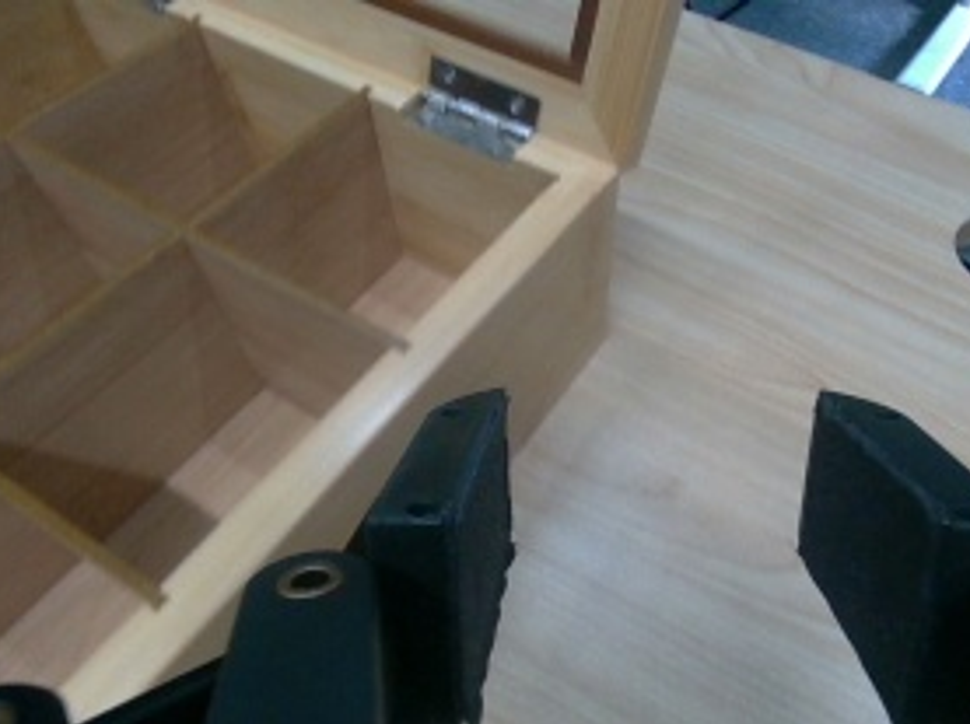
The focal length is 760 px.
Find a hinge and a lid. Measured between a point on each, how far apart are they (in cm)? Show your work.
Hinge: at (467, 110), depth ≈ 21.7 cm
Lid: at (586, 64), depth ≈ 19.6 cm
Gap in the image plane ≈ 3.4 cm
Depth gap = 21.7 − 19.6 = 2.1 cm
Straight-line distance = √(gap in the image plane² + depth gap²) = √(3.4² + 2.1²) = 4.0 cm
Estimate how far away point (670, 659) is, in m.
0.204
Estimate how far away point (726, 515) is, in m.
0.228
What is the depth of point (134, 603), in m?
0.206
